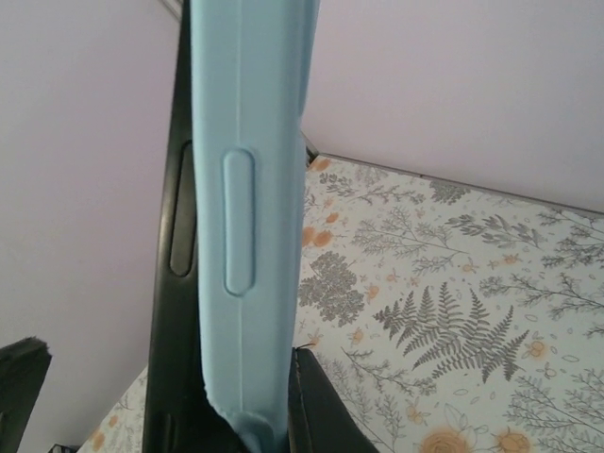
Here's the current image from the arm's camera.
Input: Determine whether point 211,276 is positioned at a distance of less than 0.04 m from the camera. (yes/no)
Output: no
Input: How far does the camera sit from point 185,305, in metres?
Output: Estimated at 0.06 m.
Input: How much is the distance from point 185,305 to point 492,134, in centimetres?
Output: approx 42 cm
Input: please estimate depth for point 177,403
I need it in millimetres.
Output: Point 177,403 sits about 64 mm away.
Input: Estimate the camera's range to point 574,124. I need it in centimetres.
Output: Maybe 34 cm.
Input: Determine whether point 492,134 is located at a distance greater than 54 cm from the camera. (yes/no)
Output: no
